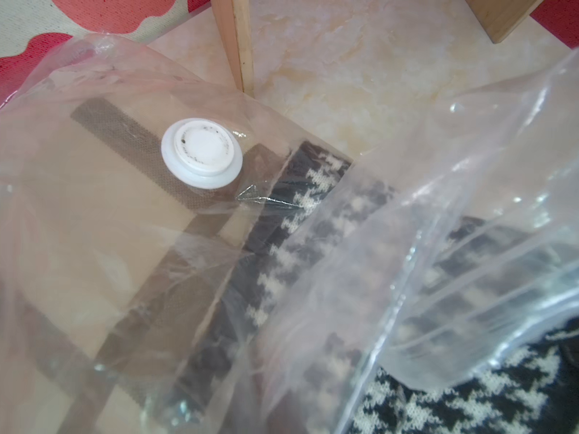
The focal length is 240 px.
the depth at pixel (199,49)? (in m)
0.345 meters
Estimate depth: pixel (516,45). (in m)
0.389 meters
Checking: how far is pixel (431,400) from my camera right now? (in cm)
13.2 centimeters
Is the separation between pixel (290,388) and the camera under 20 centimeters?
yes
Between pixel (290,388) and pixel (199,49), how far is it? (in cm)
40.8 centimeters
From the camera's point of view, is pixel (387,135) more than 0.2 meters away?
yes
